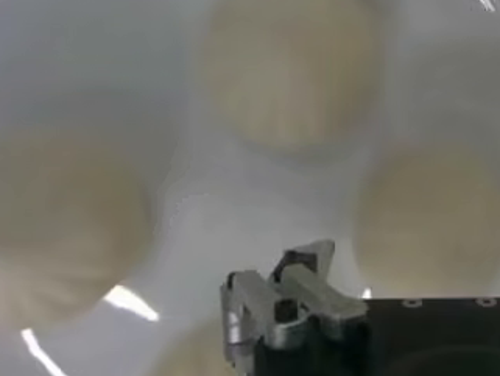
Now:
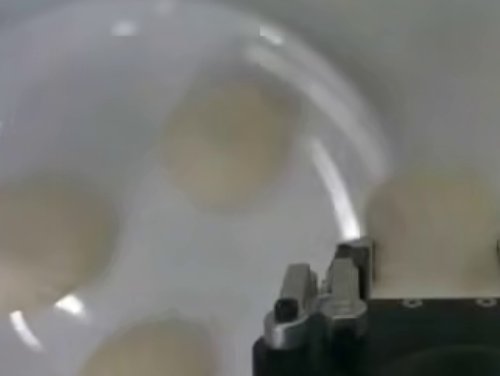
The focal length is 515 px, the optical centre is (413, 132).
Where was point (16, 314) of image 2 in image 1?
[26, 332]
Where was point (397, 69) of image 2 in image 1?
out of view
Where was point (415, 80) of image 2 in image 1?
out of view
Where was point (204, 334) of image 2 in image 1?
hidden
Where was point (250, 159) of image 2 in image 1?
[326, 87]
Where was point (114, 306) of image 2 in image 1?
[161, 309]
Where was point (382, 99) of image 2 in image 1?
out of view
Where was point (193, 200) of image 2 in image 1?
[254, 151]
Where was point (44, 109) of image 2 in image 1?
[26, 32]
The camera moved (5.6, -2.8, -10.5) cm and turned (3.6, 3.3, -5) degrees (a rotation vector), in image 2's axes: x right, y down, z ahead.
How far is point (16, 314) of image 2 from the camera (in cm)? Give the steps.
In image 1: (26, 332)
Lens distortion: too large to triangulate
Depth by eye: about 29.8 cm
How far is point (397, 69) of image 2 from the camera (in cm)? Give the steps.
In image 1: out of view, so can't triangulate
Depth by eye: about 37.7 cm
